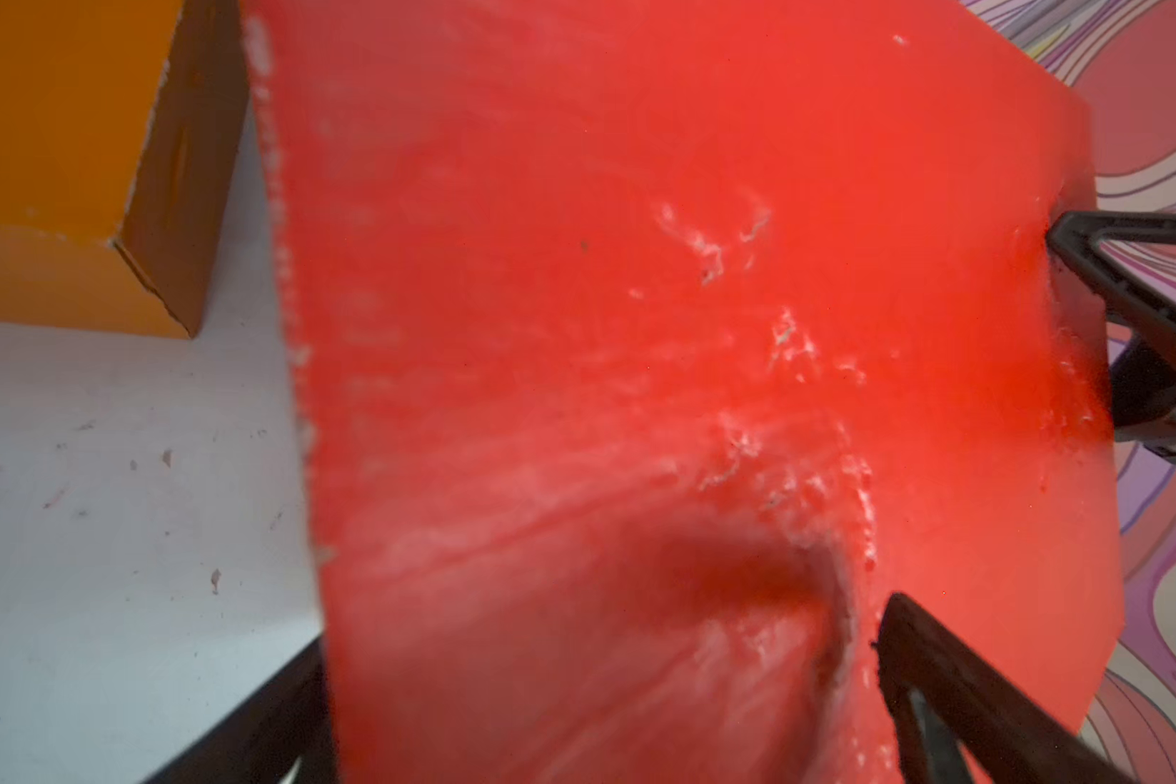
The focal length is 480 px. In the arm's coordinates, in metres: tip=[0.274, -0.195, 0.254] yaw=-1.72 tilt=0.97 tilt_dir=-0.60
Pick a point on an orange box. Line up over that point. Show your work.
Orange box: at (91, 68)
Going straight down, the gripper lands at: (628, 620)
Error right in the picture ≈ -0.154 m
Error up in the picture ≈ 0.166 m
Picture right, in the arm's axes = (cos(yaw), sin(yaw)) = (cos(-1.72), sin(-1.72)) = (-0.149, -0.989)
Picture up, in the arm's axes = (-sin(yaw), cos(yaw)) = (0.989, -0.149)
Move = error right × picture right + error up × picture up = -0.154 × (-0.149, -0.989) + 0.166 × (0.989, -0.149) = (0.187, 0.128) m
Target = tip + move = (0.274, -0.195) + (0.187, 0.128) = (0.461, -0.067) m
Distance to move = √(0.187² + 0.128²) = 0.227 m
Already lined up (within 0.02 m)? 0.227 ≥ 0.02, so no
